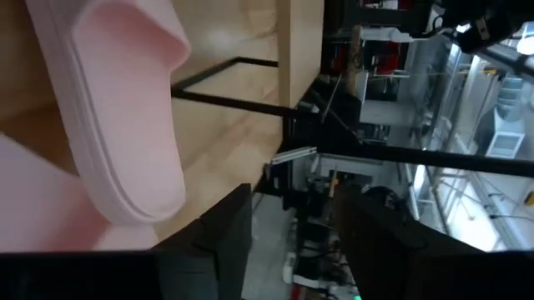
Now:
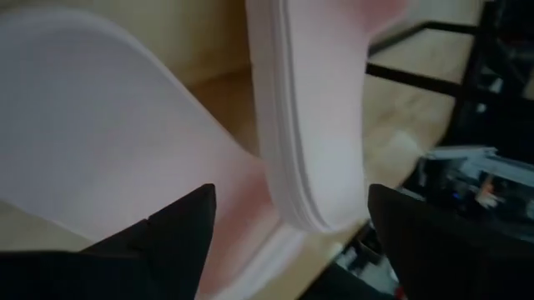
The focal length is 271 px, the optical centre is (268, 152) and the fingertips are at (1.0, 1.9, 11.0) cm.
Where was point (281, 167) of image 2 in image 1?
[96, 174]
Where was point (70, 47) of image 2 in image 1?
out of view
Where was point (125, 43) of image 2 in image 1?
out of view
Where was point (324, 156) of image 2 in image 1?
[139, 161]
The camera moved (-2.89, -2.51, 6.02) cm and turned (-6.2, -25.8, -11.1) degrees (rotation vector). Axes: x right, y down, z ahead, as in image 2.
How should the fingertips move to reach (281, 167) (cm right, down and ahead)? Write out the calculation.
Match in image 1: (96, 174)
Lens distortion: small
Without the rotation = (96, 174) rotated by (6.2, 25.8, 11.1) degrees = (238, 126)
Shift in x = 238 − 281 = -43 px
Pixels from centre = 238 − 268 = -30 px
Depth = (focal length × move right − pixels from centre × move ahead) / shift = (271 × (-2.89) − (-30) × 6.02) / (-43) = (-783.19 − (-180.6)) / (-43) = -602.59 / (-43) = 14.0 cm
Right of the camera = (x − centre x) × depth / focal length = (281 − 268) × 14.0 / 271 = 0.7 cm
Down from the camera = (y − centre y) × depth / focal length = (167 − 152) × 14.0 / 271 = 0.8 cm
Offset = (right, down, depth) − fingertips = (0.7, 0.8, 14.0) − (1.0, 1.9, 11.0) = (-0.3, -1.1, 3.0) cm
Would closing now pinch that exact spot? no
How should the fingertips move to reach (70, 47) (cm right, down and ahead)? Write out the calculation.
Match in image 1: out of view, so can't triangulate
Estimated depth ≈ 10.3 cm
Right of the camera = (x − centre x) × depth / focal length = (70 − 268) × 10.3 / 271 = -7.5 cm
Down from the camera = (y − centre y) × depth / focal length = (47 − 152) × 10.3 / 271 = -4.0 cm
Offset = (right, down, depth) − fingertips = (-7.5, -4.0, 10.3) − (1.0, 1.9, 11.0) = (-8.5, -5.9, -0.7) cm
Would closing now pinch that exact spot? no
